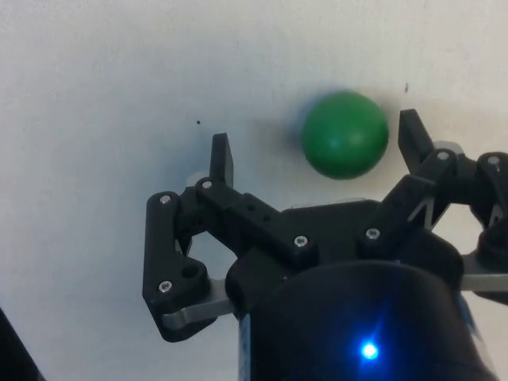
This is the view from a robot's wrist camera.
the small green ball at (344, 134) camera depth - 23.0 cm
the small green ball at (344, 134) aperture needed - 4.4 cm
